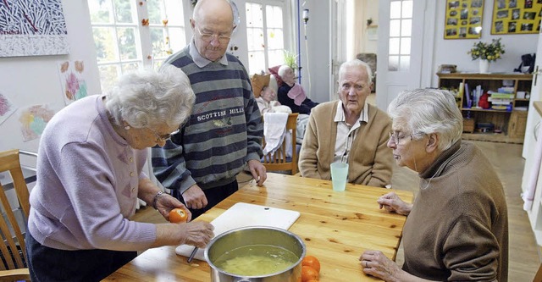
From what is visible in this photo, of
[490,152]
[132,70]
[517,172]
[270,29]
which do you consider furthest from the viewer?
[270,29]

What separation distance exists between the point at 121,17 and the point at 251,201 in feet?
7.50

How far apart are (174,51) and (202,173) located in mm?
2341

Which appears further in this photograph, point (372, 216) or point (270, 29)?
point (270, 29)

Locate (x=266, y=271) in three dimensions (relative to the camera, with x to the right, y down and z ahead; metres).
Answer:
(-0.01, 0.31, 0.89)

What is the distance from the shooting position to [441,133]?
3.39 ft

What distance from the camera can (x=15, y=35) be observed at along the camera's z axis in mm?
2084

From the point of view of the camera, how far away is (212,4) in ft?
4.85

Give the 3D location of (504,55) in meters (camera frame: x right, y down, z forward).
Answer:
(3.14, -1.15, 4.97)

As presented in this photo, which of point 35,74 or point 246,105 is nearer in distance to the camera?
point 246,105

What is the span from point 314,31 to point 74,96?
477 centimetres

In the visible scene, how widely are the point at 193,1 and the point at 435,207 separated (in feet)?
10.7

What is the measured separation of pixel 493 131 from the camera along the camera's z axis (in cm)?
511

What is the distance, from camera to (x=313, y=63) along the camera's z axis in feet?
21.6

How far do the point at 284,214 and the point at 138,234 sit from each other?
1.68ft

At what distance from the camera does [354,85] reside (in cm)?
182

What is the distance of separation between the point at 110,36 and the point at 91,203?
94.6 inches

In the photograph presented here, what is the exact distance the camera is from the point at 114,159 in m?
1.04

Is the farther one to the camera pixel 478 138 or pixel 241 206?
pixel 478 138

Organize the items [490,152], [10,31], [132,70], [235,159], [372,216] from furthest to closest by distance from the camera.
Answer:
[490,152] > [10,31] > [235,159] > [372,216] > [132,70]

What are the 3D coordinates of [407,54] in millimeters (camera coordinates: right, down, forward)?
(2035, -1285, 5500)

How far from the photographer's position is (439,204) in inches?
39.4

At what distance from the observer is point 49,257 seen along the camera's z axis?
3.54 feet
